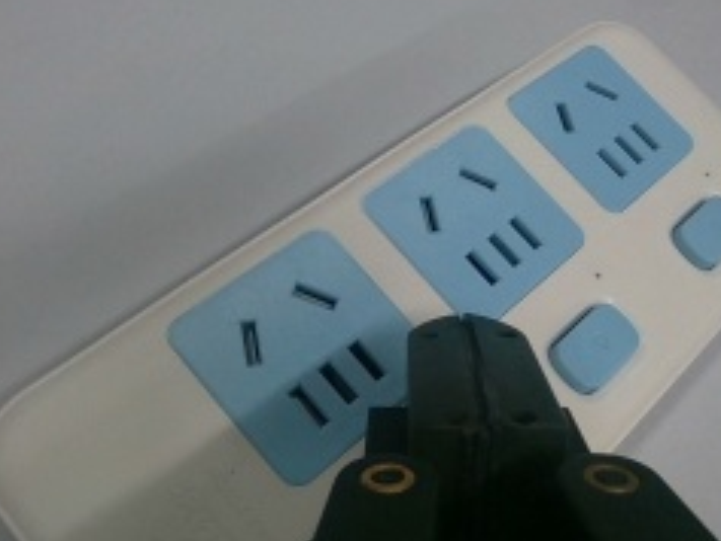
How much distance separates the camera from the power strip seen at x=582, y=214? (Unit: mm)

137 millimetres

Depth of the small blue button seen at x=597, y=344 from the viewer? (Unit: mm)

126 millimetres

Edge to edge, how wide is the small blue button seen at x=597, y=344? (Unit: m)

0.012 metres

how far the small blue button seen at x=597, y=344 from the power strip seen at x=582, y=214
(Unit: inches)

1.1 inches

